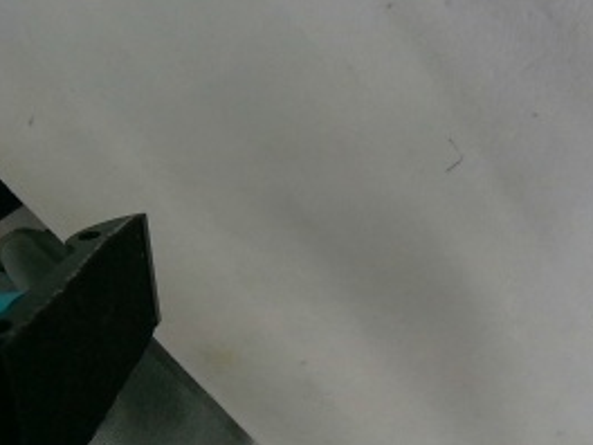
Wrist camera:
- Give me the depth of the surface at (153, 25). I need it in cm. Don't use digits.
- Twelve centimetres.
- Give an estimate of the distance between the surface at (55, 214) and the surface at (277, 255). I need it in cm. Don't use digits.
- Six centimetres.
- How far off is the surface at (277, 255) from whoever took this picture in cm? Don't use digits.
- Thirteen centimetres.
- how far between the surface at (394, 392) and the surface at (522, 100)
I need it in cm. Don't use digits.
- Nine centimetres.
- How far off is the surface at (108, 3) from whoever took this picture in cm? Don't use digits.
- Twelve centimetres.
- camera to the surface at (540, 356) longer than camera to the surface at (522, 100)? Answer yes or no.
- Yes.
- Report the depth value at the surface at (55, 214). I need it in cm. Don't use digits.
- Thirteen centimetres.
